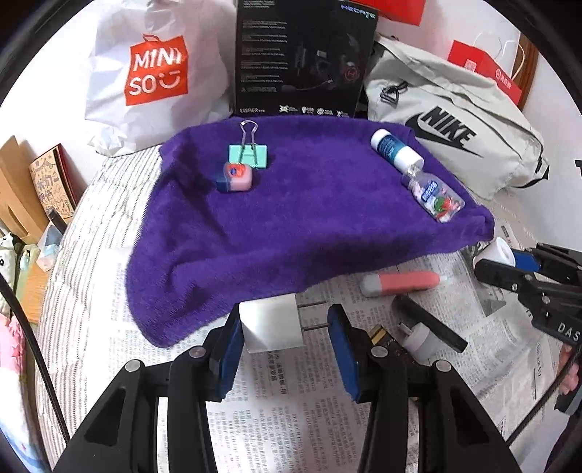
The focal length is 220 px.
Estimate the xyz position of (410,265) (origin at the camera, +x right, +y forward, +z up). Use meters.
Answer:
(0.114, 0.184, -0.012)

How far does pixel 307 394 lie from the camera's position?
0.123m

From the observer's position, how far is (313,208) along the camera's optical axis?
0.675 feet

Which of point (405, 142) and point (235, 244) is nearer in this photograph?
point (235, 244)

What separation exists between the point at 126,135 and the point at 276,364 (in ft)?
1.117

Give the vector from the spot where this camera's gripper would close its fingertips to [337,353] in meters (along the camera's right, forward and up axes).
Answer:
(0.023, -0.037, -0.011)

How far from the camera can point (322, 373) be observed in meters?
0.132

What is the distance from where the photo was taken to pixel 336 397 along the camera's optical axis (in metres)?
0.122

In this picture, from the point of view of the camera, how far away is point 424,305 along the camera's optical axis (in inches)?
6.42

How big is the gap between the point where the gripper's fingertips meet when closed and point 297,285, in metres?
0.030

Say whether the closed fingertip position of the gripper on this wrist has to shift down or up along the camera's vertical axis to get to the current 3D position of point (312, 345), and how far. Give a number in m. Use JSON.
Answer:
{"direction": "down", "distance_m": 0.029}

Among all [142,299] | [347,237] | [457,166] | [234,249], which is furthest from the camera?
[457,166]

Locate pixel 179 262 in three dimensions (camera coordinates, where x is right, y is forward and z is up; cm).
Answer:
(-6.6, 12.5, -0.6)

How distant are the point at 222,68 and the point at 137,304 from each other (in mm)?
318

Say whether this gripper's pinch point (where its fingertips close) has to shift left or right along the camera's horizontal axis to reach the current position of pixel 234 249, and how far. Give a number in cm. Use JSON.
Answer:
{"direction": "left", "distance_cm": 4.1}

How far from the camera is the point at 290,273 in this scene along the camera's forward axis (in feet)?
0.480

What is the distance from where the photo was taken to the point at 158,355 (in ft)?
0.410

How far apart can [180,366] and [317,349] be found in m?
0.099

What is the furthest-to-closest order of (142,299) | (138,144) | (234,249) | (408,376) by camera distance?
(138,144) > (234,249) > (142,299) > (408,376)

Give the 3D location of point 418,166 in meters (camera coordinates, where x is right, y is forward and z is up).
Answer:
(0.171, 0.238, 0.113)

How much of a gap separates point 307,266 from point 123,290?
14.9 centimetres

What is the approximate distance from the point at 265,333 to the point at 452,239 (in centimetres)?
20.2

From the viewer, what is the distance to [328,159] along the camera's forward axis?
255 mm

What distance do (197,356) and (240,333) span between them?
1.04 inches

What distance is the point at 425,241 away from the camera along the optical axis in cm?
16.9

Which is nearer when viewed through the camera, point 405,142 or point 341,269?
point 341,269

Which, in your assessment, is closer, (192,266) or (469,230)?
(192,266)
